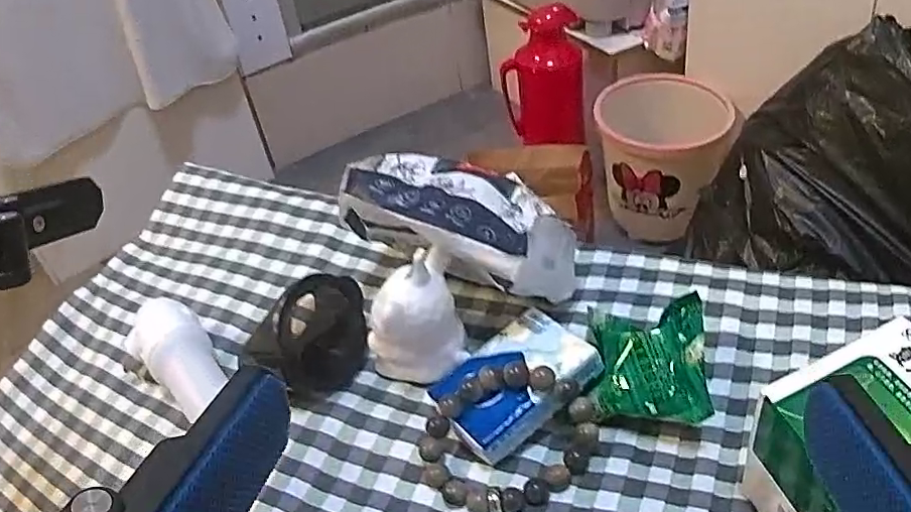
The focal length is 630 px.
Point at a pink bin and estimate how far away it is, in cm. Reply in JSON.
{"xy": [661, 163], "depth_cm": 96.4}
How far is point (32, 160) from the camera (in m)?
0.923
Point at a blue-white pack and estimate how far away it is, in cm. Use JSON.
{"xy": [523, 400], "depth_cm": 27.1}
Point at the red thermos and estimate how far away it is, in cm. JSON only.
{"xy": [545, 78], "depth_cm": 106.5}
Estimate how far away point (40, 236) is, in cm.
14.8
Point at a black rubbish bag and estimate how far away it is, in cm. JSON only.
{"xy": [842, 163], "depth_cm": 71.6}
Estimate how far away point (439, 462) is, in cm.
27.2
